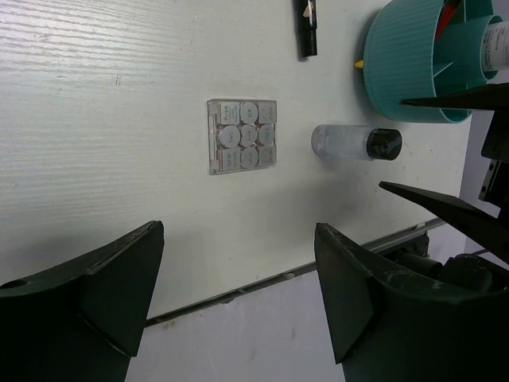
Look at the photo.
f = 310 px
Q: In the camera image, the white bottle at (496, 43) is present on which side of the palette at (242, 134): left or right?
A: right
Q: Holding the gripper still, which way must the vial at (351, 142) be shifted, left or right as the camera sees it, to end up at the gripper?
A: left
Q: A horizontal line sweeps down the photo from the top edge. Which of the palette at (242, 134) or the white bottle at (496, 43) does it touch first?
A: the white bottle
